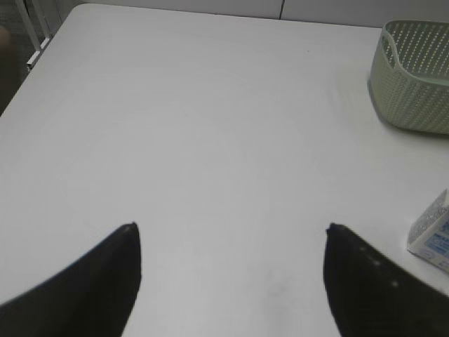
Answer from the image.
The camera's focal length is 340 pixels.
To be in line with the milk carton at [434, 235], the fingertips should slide 7.6 in right.
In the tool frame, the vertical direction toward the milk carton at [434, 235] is down.
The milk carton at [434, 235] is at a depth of 12.9 in.
